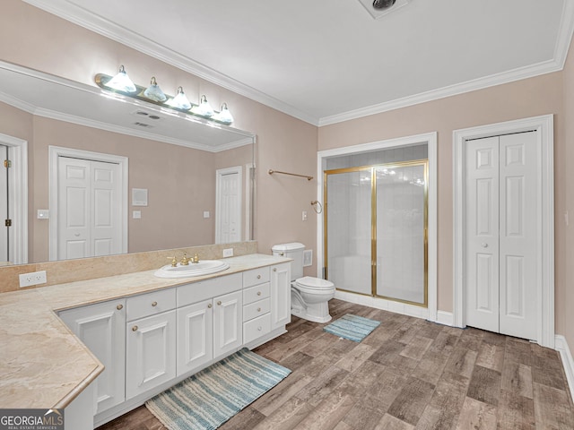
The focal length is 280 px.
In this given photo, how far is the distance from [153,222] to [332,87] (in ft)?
7.53

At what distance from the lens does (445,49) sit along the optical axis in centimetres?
232

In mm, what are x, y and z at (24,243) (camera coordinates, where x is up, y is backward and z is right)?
(-177, -1727, -1642)

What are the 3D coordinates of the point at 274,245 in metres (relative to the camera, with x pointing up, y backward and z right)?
(-0.37, -3.41, -0.15)

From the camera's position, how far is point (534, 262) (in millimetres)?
2623

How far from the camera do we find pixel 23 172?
5.60ft

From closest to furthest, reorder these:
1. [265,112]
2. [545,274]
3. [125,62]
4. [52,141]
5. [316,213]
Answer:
[52,141] < [125,62] < [545,274] < [265,112] < [316,213]

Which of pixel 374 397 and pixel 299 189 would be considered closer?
pixel 374 397

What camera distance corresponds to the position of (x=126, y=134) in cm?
216

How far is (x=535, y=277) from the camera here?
2.61 meters

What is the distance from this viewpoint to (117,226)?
2.09 m

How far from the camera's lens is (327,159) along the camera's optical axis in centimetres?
419

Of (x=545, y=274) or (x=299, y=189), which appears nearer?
(x=545, y=274)

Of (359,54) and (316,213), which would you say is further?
(316,213)

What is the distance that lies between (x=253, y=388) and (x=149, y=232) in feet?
4.76

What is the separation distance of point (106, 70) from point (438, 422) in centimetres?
325

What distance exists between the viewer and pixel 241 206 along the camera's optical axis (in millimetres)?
3014

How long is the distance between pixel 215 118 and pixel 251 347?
2196 mm

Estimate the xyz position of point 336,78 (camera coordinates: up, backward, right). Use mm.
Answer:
(1403, -2828, 510)

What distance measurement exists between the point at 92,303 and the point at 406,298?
10.8 feet

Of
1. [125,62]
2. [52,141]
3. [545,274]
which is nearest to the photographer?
[52,141]

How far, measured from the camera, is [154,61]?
2.29 meters

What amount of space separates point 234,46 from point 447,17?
63.1 inches
